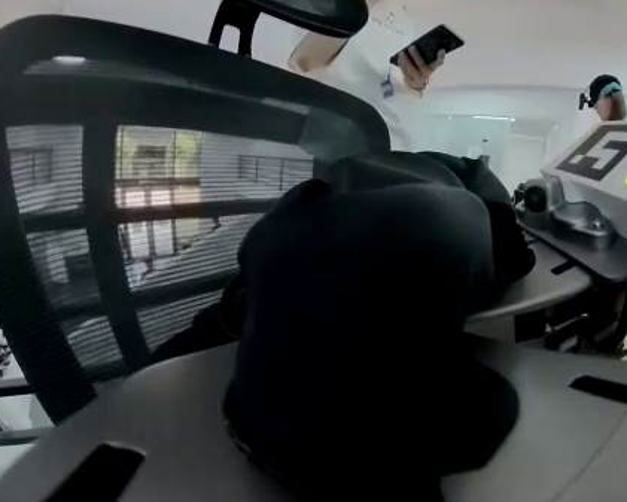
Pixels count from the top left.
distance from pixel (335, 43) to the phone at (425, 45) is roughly 21.8cm
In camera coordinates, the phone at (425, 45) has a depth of 29.4cm.
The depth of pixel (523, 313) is 7.5cm.
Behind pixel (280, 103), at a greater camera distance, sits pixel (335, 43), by 12.1cm.
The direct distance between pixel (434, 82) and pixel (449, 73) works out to 24.9cm.
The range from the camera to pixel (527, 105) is 169.0cm.
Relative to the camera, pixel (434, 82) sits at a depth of 220.6cm.
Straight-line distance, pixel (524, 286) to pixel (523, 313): 1.5cm.
